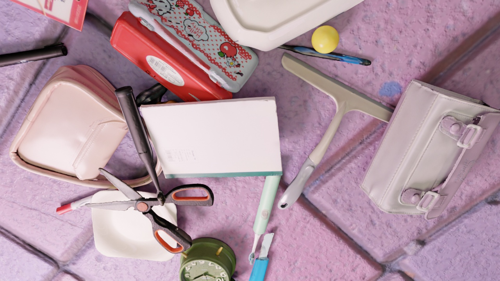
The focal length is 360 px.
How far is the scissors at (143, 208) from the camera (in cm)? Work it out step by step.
Opposite edges: (86, 203), (183, 252)
True size parallel to the image plane ≈ 19.5 cm
Size in pixels = √((183 - 86)² + (252 - 203)²) = 109 px
Depth = focal length · true size / size in pixels = 360 · 19.5 / 109 = 64.4 cm
